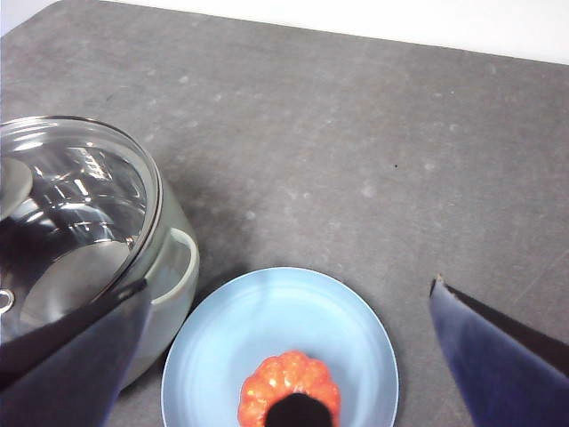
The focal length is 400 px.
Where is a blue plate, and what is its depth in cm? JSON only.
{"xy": [269, 311], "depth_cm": 39.7}
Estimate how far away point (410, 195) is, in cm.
47.8
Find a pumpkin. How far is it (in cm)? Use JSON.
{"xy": [287, 374], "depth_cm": 30.7}
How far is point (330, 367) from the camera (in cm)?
36.3
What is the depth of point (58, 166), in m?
0.40
